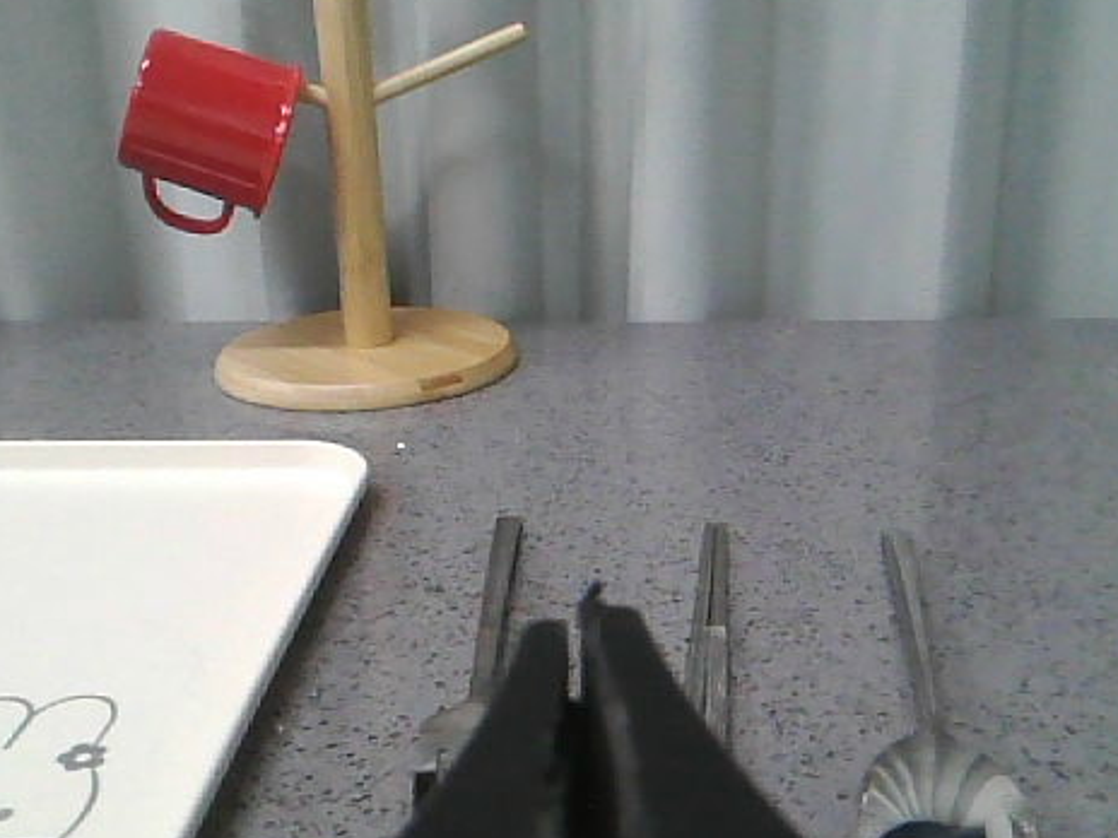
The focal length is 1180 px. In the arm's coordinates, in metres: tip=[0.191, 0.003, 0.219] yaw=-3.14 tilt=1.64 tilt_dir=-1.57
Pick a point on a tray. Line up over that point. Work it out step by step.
Tray: pixel (46, 629)
Spot straight below the gripper: below the image
Offset right in the image ≈ -0.163 m
Offset up in the image ≈ 0.215 m
Image right, in the arm's axes = (cos(yaw), sin(yaw)) = (cos(-3.14), sin(-3.14)) = (-1.000, -0.002)
Image up, in the arm's axes = (-sin(yaw), cos(yaw)) = (0.002, -1.000)
Move = offset right × image right + offset up × image up = -0.163 × (-1.000, -0.002) + 0.215 × (0.002, -1.000) = (0.163, -0.215) m
New position = tip + move = (0.191, 0.003) + (0.163, -0.215) = (0.354, -0.212) m
Distance to move = √(0.163² + (-0.215)²) = 0.270 m
Lined up to begin with (within 0.02 m)? 0.270 ≥ 0.02, so no
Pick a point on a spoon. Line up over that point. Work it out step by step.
Spoon: pixel (945, 822)
Spot straight below the gripper: below the image
Offset right in the image ≈ 0.075 m
Offset up in the image ≈ 0.119 m
Image right, in the arm's axes = (cos(yaw), sin(yaw)) = (cos(-3.14), sin(-3.14)) = (-1.000, -0.002)
Image up, in the arm's axes = (-sin(yaw), cos(yaw)) = (0.002, -1.000)
Move = offset right × image right + offset up × image up = 0.075 × (-1.000, -0.002) + 0.119 × (0.002, -1.000) = (-0.075, -0.119) m
New position = tip + move = (0.191, 0.003) + (-0.075, -0.119) = (0.116, -0.116) m
Distance to move = √((-0.075)² + (-0.119)²) = 0.141 m
Lined up to begin with (within 0.02 m)? 0.141 ≥ 0.02, so no
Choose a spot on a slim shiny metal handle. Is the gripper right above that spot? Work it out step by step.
Slim shiny metal handle: pixel (897, 545)
Spot straight below the gripper: below the image
Offset right in the image ≈ 0.102 m
Offset up in the image ≈ 0.264 m
Image right, in the arm's axes = (cos(yaw), sin(yaw)) = (cos(-3.14), sin(-3.14)) = (-1.000, -0.002)
Image up, in the arm's axes = (-sin(yaw), cos(yaw)) = (0.002, -1.000)
Move = offset right × image right + offset up × image up = 0.102 × (-1.000, -0.002) + 0.264 × (0.002, -1.000) = (-0.101, -0.264) m
New position = tip + move = (0.191, 0.003) + (-0.101, -0.264) = (0.090, -0.261) m
Distance to move = √((-0.101)² + (-0.264)²) = 0.283 m
Lined up (within 0.02 m)? 0.283 ≥ 0.02, so no
